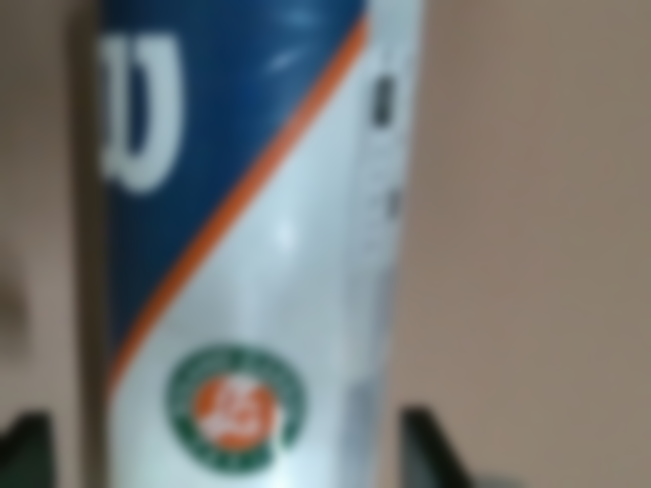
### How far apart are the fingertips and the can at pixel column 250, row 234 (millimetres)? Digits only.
67

